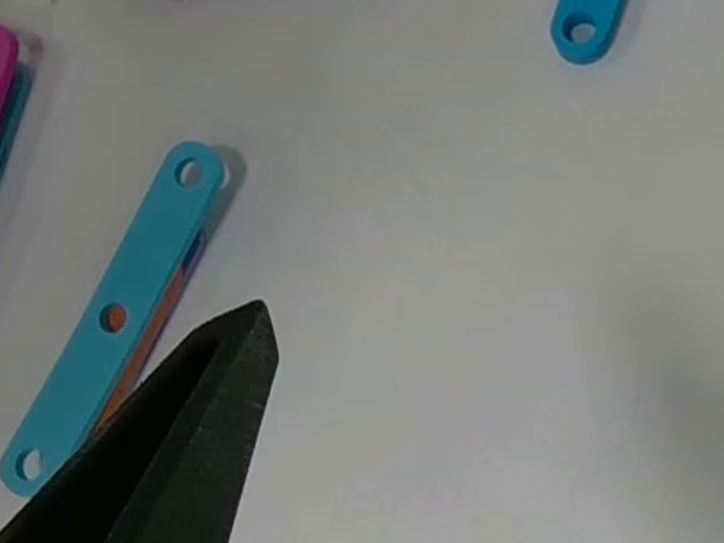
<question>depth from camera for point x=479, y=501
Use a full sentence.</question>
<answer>Relative to the camera, point x=479, y=501 sits at a depth of 26.3cm.</answer>
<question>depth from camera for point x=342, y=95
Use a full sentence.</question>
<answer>Relative to the camera, point x=342, y=95 sits at a depth of 31.2cm.</answer>
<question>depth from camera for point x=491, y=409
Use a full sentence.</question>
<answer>Relative to the camera, point x=491, y=409 sits at a depth of 26.8cm.</answer>
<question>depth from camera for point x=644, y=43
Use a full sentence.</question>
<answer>Relative to the camera, point x=644, y=43 sits at a depth of 27.8cm.</answer>
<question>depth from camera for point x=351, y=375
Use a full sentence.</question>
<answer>Relative to the camera, point x=351, y=375 sits at a depth of 28.7cm.</answer>
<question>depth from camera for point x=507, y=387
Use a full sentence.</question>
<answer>Relative to the camera, point x=507, y=387 sits at a depth of 26.8cm.</answer>
